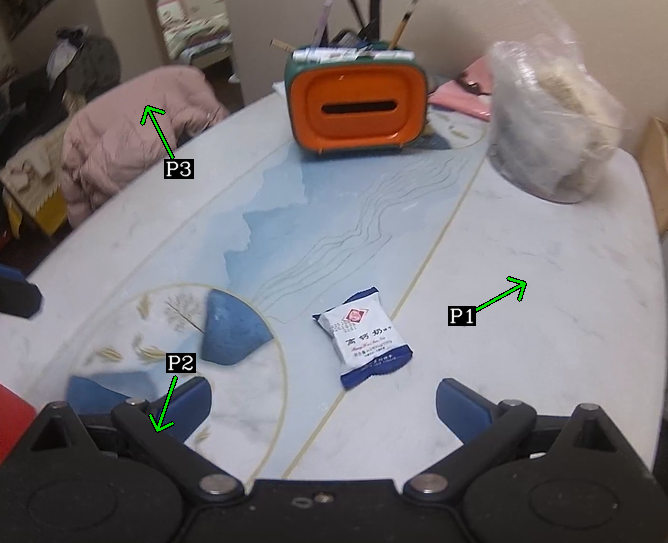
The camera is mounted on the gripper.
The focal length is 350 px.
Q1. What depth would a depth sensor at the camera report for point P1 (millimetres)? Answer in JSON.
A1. {"answer_mm": 343}

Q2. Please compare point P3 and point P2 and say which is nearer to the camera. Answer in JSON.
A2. {"answer": "point P2"}

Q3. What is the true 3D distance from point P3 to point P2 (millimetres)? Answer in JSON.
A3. {"answer_mm": 1080}

